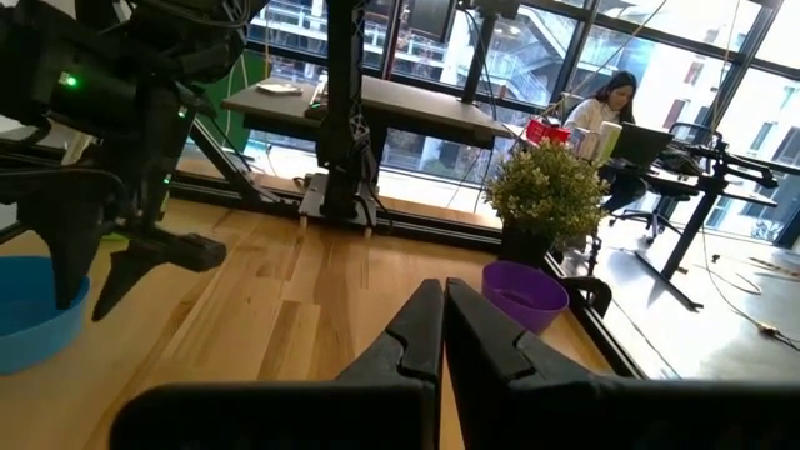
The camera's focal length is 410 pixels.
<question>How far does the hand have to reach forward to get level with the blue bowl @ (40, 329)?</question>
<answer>0.163 meters</answer>
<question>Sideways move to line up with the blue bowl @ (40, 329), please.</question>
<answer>left 0.293 meters</answer>
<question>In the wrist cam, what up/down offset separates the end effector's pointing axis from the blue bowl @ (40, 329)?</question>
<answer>down 0.128 meters</answer>
